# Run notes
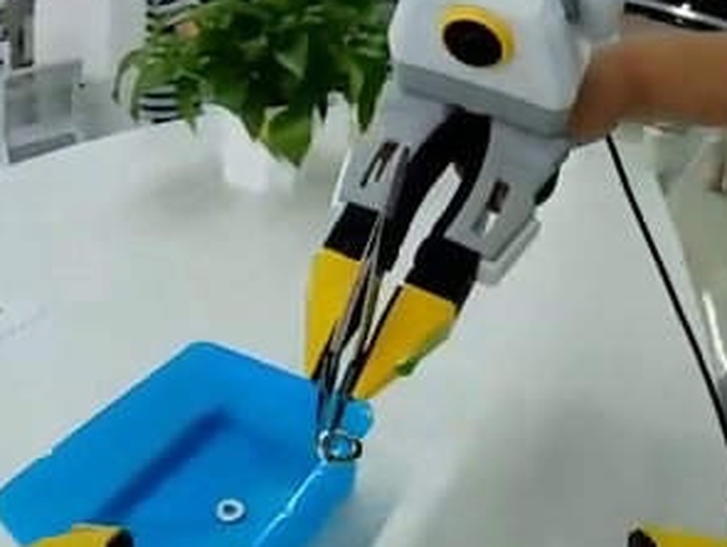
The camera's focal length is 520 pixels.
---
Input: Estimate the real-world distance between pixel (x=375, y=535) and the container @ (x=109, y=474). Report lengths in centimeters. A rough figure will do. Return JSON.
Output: {"result_cm": 15}
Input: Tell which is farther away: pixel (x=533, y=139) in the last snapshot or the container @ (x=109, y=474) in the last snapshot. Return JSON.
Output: {"result": "container @ (x=109, y=474) in the last snapshot"}
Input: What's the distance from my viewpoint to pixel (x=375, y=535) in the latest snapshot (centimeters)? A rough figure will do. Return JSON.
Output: {"result_cm": 25}
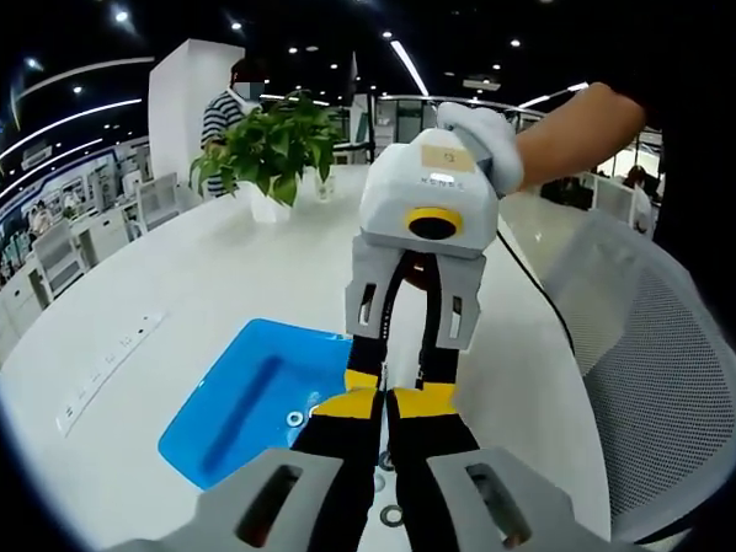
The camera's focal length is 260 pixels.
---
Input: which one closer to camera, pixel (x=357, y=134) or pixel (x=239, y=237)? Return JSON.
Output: {"result": "pixel (x=239, y=237)"}
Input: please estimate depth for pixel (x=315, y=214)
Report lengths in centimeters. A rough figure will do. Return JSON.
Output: {"result_cm": 71}
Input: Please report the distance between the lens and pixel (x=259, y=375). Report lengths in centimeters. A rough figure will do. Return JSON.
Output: {"result_cm": 24}
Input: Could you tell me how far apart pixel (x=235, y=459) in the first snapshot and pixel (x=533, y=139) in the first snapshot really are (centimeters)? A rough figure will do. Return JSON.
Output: {"result_cm": 24}
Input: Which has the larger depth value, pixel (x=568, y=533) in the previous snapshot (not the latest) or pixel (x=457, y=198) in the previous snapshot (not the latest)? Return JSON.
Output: {"result": "pixel (x=568, y=533) in the previous snapshot (not the latest)"}
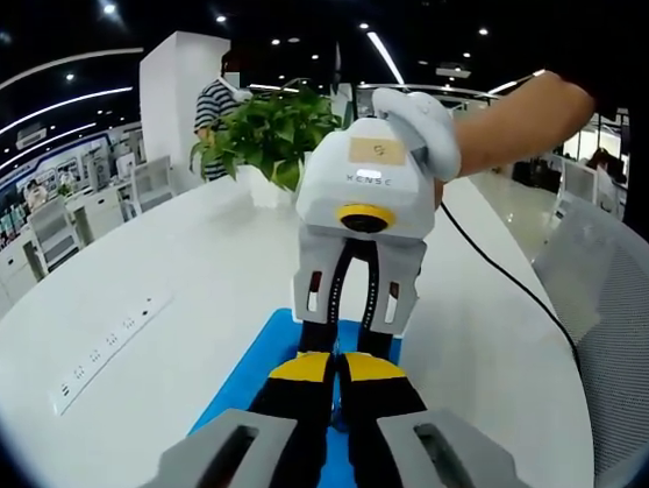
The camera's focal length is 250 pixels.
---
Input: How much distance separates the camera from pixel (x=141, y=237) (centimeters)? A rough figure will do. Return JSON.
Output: {"result_cm": 56}
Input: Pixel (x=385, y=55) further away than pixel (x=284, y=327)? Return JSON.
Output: {"result": true}
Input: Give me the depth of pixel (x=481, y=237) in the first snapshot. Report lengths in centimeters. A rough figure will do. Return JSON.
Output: {"result_cm": 19}
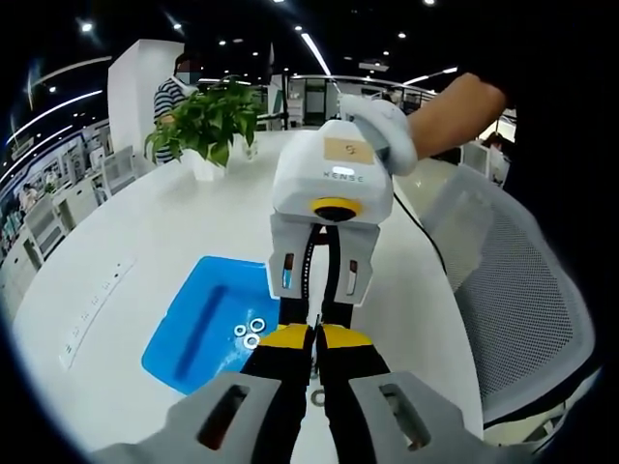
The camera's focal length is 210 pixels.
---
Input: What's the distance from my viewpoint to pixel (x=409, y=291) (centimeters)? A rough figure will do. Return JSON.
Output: {"result_cm": 26}
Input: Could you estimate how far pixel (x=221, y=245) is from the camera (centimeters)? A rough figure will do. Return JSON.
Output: {"result_cm": 34}
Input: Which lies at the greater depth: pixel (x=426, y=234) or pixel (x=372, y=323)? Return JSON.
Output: {"result": "pixel (x=426, y=234)"}
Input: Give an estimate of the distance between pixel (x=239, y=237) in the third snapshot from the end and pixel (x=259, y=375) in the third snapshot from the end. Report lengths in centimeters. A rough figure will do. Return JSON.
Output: {"result_cm": 44}
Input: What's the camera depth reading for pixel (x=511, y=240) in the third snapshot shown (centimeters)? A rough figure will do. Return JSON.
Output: {"result_cm": 42}
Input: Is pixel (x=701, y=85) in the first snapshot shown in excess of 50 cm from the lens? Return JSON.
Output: {"result": false}
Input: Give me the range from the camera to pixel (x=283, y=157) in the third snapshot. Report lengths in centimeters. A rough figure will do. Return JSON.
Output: {"result_cm": 55}
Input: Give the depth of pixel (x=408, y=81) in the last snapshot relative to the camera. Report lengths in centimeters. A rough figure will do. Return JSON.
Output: {"result_cm": 407}
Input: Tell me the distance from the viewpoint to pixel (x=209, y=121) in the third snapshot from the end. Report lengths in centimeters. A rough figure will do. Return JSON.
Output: {"result_cm": 103}
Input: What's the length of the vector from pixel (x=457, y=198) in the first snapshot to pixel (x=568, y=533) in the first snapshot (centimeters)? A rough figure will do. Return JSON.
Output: {"result_cm": 20}
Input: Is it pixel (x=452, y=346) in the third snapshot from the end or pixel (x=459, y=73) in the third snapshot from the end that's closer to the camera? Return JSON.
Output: {"result": "pixel (x=452, y=346) in the third snapshot from the end"}
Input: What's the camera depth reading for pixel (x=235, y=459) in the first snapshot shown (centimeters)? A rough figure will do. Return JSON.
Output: {"result_cm": 29}
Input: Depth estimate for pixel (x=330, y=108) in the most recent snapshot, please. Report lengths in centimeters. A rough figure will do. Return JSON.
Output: {"result_cm": 523}
